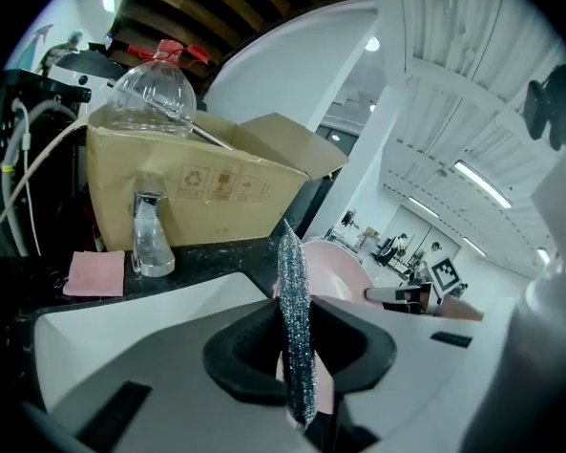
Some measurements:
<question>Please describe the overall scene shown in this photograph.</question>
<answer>The photograph shows a wide-angle view of a dark countertop in a bright indoor space with a white ceiling and strip lights. An open cardboard box stands on the counter with a clear plastic container on top, and a pink square and a pink round item are also visible. Black gripper fingers appear in the foreground with a sparkly, silvery strip between them.</answer>
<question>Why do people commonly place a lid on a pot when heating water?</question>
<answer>A lid traps heat and steam, so the water boils sooner.</answer>
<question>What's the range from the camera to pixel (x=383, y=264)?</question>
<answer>4.277 m</answer>
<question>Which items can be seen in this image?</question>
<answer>Cardboard box, clear plastic container, pink square, pink round item, silvery strip, gripper</answer>
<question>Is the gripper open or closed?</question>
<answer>Apparently closed around a silvery item</answer>
